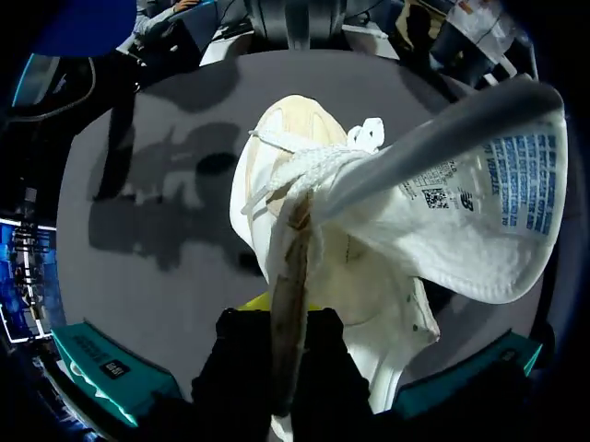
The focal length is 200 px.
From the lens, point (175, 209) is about 25.0 cm away.
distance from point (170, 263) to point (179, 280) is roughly 2.8 cm
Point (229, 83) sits 26.8 cm from the camera.
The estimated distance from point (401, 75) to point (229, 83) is 32.0 cm.
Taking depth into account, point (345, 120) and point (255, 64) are 20.2 cm apart.
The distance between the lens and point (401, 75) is 24.4 cm.
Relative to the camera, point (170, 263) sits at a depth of 24.2 cm.
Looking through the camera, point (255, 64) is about 26.9 cm away.
